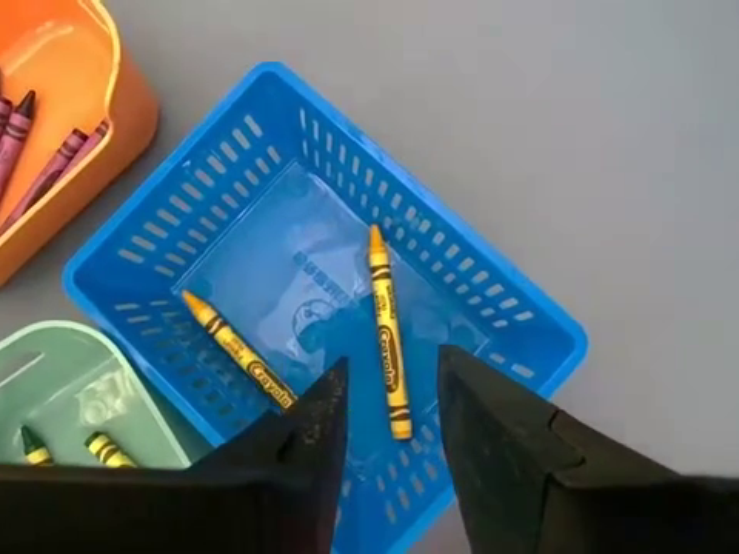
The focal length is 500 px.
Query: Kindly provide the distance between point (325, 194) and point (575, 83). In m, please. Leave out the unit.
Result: 0.125
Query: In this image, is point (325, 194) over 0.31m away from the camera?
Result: nope
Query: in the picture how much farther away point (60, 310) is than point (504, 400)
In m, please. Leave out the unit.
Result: 0.145
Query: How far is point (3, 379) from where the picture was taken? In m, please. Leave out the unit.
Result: 0.181
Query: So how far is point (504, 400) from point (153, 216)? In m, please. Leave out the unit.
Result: 0.151
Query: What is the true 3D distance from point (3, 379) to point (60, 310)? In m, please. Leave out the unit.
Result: 0.050
